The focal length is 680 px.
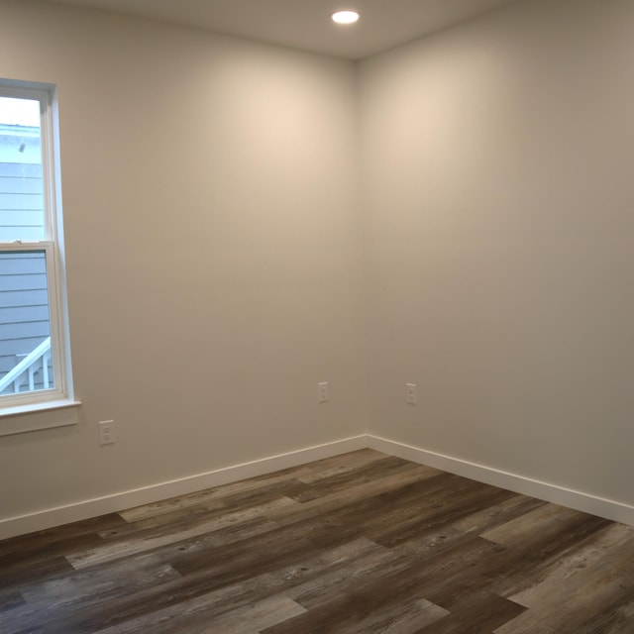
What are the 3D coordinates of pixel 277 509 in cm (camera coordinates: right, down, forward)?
(-19, 96, 336)

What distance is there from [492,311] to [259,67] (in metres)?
1.86

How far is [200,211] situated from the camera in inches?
142

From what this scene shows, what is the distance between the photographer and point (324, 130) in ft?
13.4

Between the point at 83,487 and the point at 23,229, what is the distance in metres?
1.28

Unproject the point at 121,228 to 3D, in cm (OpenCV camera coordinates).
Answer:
(-97, -44, 335)

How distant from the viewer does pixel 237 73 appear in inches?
146

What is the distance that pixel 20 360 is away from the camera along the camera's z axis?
321 cm

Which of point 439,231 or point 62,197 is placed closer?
point 62,197

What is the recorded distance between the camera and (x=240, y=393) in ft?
12.5

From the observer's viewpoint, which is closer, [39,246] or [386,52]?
[39,246]

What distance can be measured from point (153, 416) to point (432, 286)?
1689 millimetres

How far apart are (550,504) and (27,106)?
3.15m

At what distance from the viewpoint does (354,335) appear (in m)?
4.27

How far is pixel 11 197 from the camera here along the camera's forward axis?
3.16 m

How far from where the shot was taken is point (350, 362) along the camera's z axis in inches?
168

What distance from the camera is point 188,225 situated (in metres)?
3.56

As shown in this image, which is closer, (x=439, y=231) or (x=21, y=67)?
(x=21, y=67)

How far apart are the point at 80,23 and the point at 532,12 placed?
6.99 feet

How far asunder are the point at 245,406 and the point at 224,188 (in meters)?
1.22

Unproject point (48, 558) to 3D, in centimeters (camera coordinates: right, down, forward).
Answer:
(-114, 102, 287)
